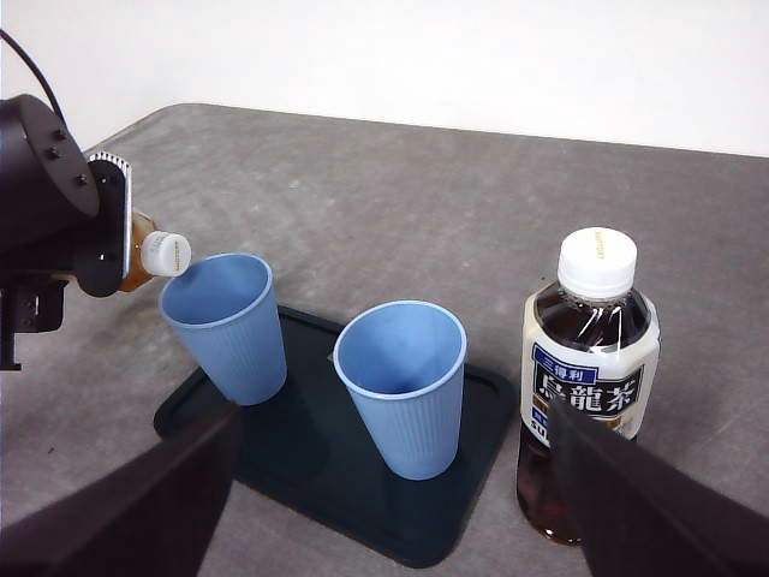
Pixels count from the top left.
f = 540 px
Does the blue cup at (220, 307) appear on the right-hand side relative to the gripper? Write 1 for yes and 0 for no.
0
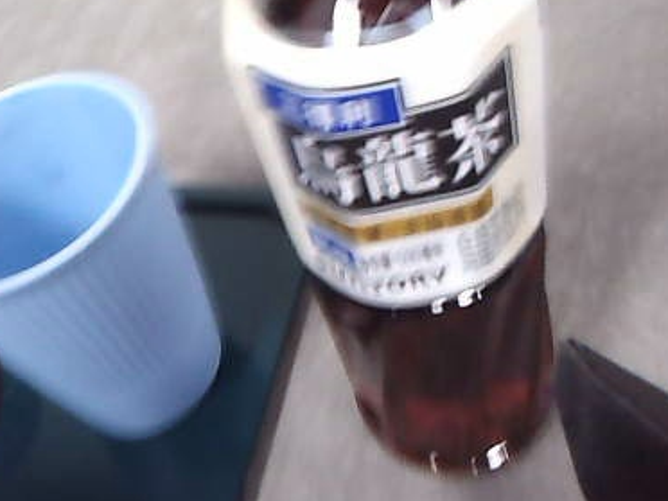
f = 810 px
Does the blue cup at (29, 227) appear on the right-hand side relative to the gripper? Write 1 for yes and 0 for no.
0
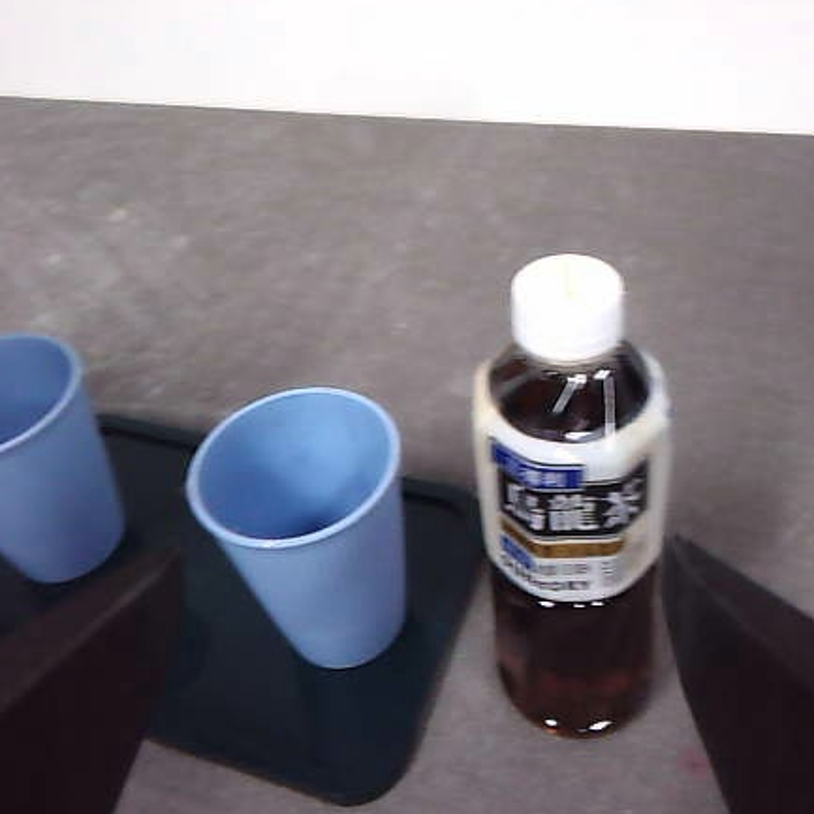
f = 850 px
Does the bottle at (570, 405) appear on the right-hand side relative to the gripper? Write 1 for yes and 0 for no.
1
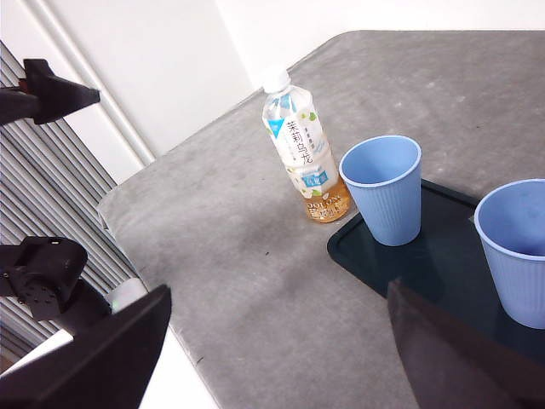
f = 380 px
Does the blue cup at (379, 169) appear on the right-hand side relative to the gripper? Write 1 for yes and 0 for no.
1
